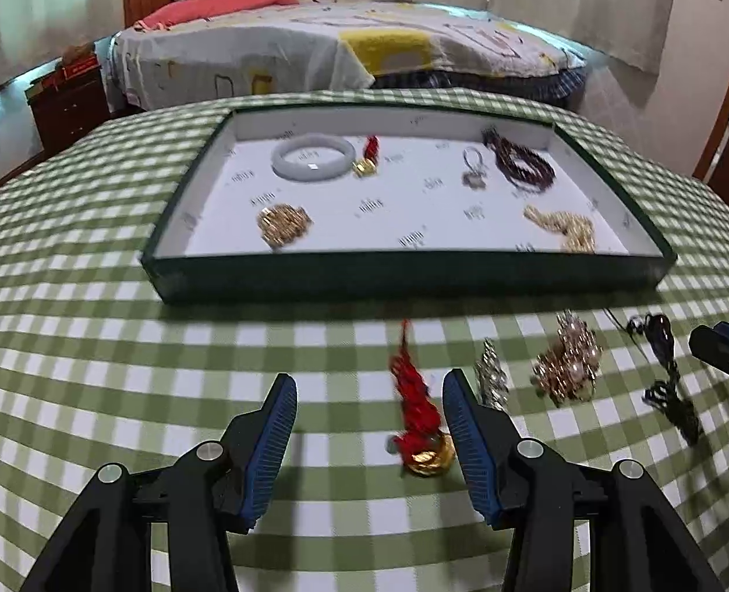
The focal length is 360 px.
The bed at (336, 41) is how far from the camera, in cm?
46.4 cm
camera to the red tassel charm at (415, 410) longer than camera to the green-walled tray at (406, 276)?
No
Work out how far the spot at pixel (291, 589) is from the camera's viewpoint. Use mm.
95 mm
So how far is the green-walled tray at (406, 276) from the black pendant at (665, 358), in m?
0.173 m
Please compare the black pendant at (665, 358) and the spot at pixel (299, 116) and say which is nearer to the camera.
The black pendant at (665, 358)
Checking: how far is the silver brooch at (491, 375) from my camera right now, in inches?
6.0 in
